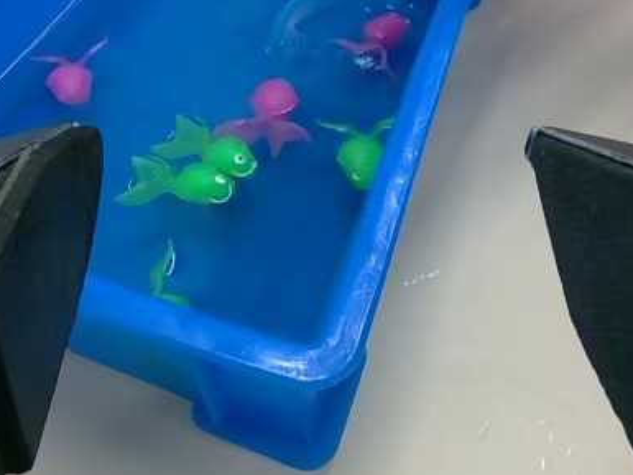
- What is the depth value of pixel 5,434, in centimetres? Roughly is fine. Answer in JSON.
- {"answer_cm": 7}
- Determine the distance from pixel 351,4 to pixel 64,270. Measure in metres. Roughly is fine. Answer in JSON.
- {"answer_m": 0.25}
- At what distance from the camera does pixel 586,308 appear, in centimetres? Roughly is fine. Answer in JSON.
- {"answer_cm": 9}
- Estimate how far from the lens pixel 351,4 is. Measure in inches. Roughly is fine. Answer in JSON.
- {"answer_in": 12}
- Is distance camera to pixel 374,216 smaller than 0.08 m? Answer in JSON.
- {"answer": false}
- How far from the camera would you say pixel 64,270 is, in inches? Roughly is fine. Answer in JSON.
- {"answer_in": 3}
